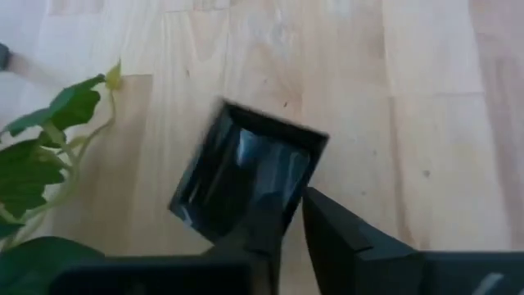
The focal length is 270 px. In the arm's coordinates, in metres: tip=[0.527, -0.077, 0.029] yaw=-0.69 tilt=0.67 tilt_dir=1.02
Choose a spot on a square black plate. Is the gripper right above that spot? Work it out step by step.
Square black plate: at (245, 177)
Where the gripper would land: (288, 196)
Offset right in the image ≈ -0.023 m
Offset up in the image ≈ 0.014 m
Image right, in the arm's axes = (cos(yaw), sin(yaw)) = (cos(-0.69), sin(-0.69)) = (0.771, -0.637)
Image up, in the arm's axes = (-sin(yaw), cos(yaw)) = (0.637, 0.771)
Move = offset right · image right + offset up · image up = -0.023 · (0.771, -0.637) + 0.014 · (0.637, 0.771) = (-0.009, 0.025) m
Target = tip + move = (0.527, -0.077) + (-0.009, 0.025) = (0.518, -0.052) m
Length of the move = √((-0.009)² + 0.025²) = 0.027 m
Lined up (within 0.02 m)? 0.027 ≥ 0.02, so no
